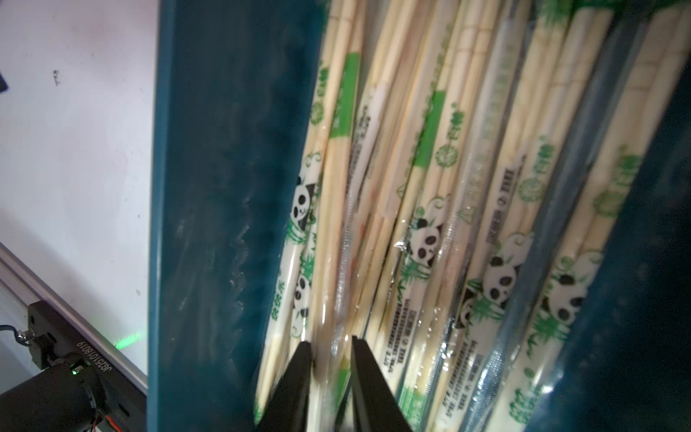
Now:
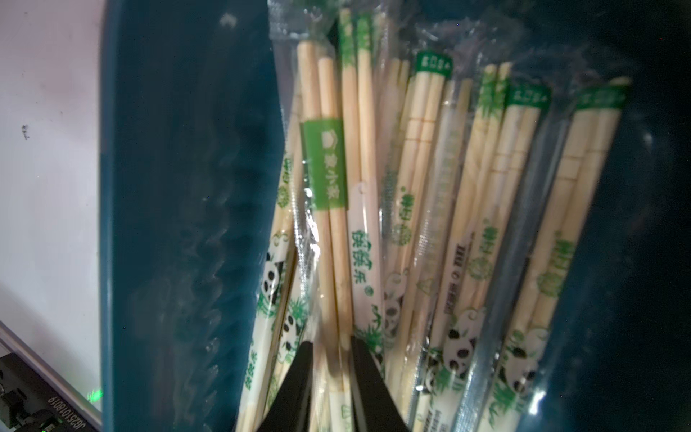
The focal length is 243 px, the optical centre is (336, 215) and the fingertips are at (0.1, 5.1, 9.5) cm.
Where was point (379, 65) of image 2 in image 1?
out of view
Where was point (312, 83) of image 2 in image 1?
out of view
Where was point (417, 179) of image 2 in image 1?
[468, 95]
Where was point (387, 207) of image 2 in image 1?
[433, 128]
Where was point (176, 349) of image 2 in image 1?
[203, 281]
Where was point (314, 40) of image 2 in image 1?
out of view
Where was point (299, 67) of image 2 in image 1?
out of view
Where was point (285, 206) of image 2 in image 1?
[318, 123]
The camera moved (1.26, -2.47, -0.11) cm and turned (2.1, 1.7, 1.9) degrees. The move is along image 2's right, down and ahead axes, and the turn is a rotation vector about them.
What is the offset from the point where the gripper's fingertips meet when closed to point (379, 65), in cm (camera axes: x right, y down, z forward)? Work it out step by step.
In image 1: out of view, so can't triangulate
Estimated depth: about 7.8 cm
Right of the camera: about 1.4 cm
Down from the camera: about -4.5 cm
From the fingertips = (right, down, depth) - fingertips = (1.4, -4.5, 7.8) - (0.1, 5.1, 9.5) = (1.3, -9.6, -1.7) cm
Between the fingers? no
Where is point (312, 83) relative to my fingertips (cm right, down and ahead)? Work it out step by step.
In image 1: out of view, so can't triangulate
Estimated depth: about 7.5 cm
Right of the camera: about -0.7 cm
Down from the camera: about -3.8 cm
From the fingertips = (right, down, depth) - fingertips = (-0.7, -3.8, 7.5) - (0.1, 5.1, 9.5) = (-0.8, -8.9, -2.0) cm
Between the fingers? no
